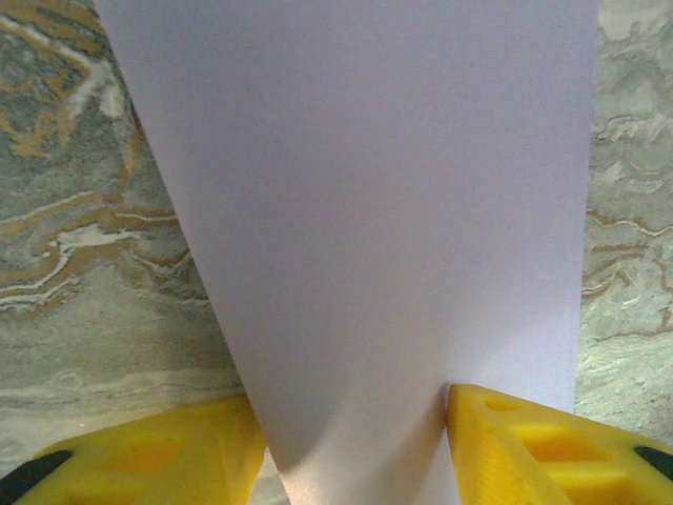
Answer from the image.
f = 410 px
Aligning the claw with the paper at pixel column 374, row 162 in the end effector's frame takes 5 millimetres to the right and 53 millimetres up.
The remaining forward travel before the fingers are even with the paper is 9 millimetres.
